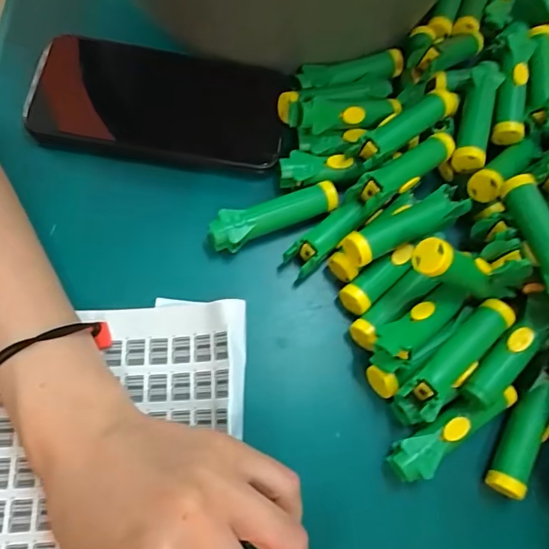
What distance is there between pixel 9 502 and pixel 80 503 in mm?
71

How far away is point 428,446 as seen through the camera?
0.264 metres

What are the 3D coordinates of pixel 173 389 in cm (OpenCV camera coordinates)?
(-5.6, 6.3, 27.2)

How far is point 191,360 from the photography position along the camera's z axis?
0.274 metres

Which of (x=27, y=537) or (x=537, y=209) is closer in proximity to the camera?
(x=27, y=537)

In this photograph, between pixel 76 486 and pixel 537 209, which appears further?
pixel 537 209

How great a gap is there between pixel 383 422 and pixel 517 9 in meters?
0.320

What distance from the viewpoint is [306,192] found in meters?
0.307

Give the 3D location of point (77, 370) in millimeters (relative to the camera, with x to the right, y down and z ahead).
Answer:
(-95, 46, 239)

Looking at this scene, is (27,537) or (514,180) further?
(514,180)

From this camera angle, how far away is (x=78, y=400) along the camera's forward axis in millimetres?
232

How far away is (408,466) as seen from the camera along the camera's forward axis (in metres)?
0.260

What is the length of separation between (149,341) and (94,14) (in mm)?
242

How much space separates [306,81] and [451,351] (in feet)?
0.644

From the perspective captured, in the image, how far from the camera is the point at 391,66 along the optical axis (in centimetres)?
35.1

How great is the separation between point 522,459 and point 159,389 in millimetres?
202

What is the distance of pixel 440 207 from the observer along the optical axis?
0.295 metres

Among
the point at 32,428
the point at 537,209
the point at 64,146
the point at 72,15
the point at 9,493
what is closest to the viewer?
the point at 32,428

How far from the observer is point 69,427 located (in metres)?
0.224

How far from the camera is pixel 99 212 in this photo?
352 millimetres

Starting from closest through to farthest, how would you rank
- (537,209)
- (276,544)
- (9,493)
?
(276,544) < (9,493) < (537,209)

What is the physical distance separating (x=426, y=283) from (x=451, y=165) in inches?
3.40

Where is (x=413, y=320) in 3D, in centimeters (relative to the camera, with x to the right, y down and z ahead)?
(7.7, 2.5, 27.3)
